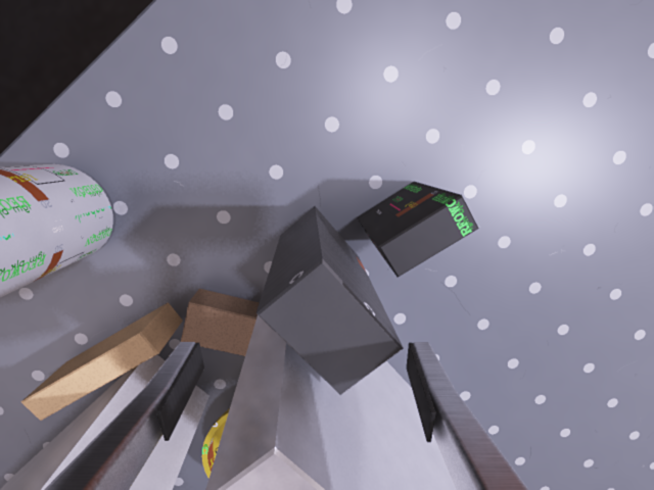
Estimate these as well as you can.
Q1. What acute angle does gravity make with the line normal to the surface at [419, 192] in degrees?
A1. 90

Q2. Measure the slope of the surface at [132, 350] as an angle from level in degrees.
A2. 0

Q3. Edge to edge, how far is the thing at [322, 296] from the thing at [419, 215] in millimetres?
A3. 12

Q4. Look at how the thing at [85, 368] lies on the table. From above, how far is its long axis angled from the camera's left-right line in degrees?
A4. 30

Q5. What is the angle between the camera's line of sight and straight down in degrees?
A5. 16

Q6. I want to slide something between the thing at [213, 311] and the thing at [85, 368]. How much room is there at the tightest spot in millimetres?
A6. 6

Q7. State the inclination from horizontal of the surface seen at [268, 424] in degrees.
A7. 90

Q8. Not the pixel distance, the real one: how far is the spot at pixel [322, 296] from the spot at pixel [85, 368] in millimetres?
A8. 156

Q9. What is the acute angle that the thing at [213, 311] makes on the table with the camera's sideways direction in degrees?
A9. 16

